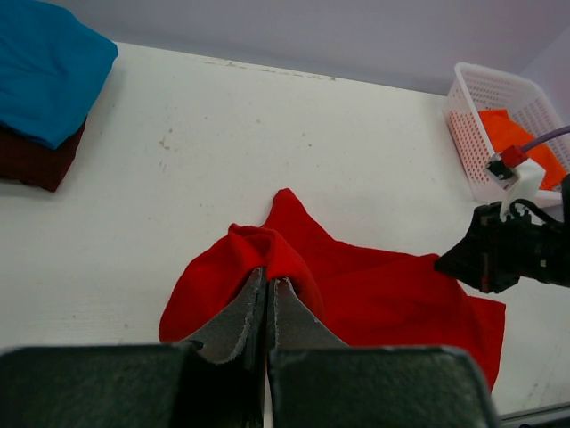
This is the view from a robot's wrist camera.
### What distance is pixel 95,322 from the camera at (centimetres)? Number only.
42.6

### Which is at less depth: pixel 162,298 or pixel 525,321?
pixel 162,298

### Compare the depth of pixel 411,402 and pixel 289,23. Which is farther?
pixel 289,23

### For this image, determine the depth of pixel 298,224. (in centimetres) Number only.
55.4

